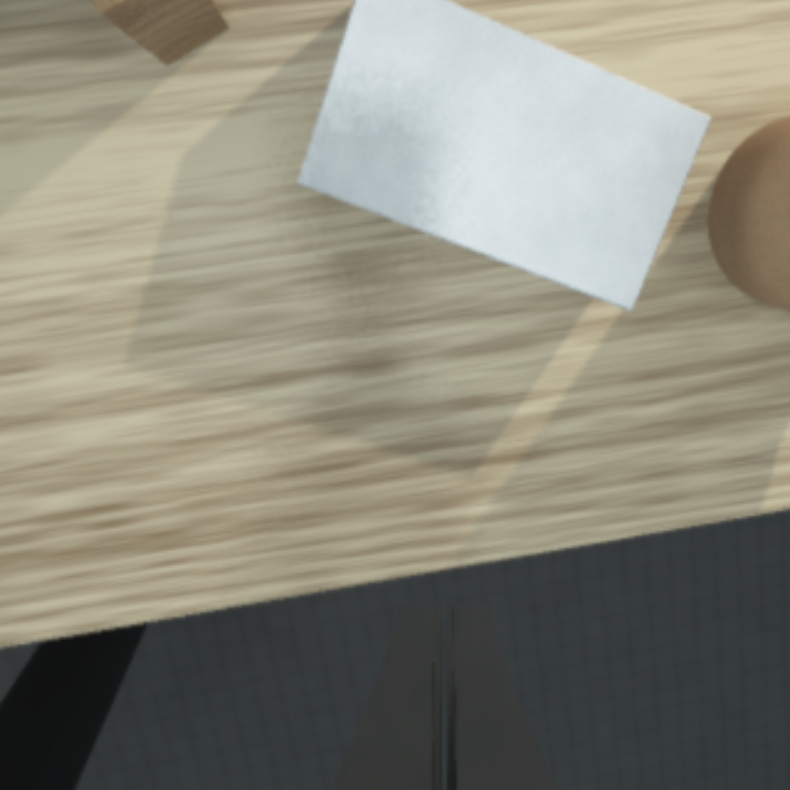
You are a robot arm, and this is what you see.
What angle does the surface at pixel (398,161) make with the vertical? around 90°
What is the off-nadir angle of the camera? around 12°
